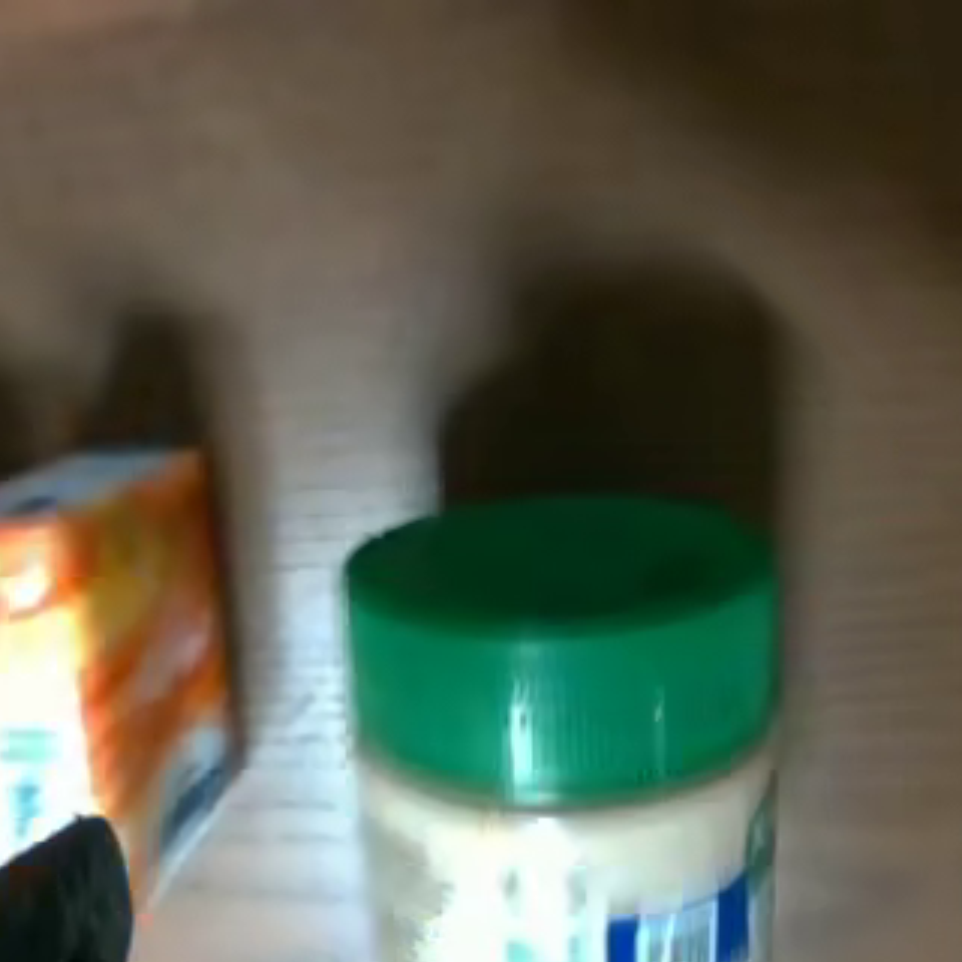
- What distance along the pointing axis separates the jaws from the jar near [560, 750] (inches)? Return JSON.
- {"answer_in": 1.1}
